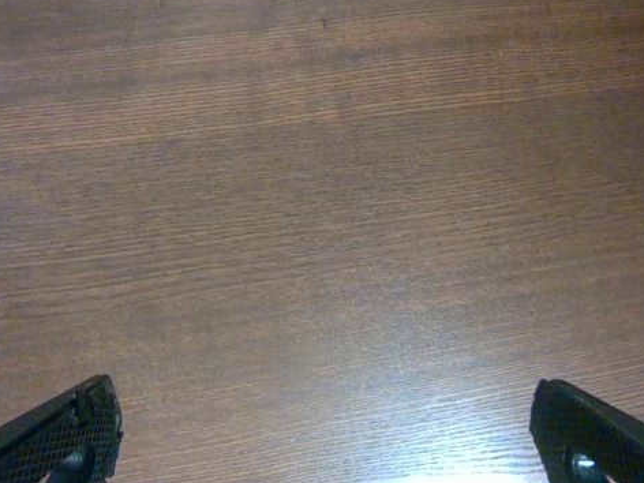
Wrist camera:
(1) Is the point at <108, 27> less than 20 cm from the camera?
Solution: No.
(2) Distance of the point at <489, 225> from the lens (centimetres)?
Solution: 32.0
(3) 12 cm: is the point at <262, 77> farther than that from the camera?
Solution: Yes.
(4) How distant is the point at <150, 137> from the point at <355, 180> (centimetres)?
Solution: 14.0
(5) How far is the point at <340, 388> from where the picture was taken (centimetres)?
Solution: 30.1
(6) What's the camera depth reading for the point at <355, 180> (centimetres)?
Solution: 30.9
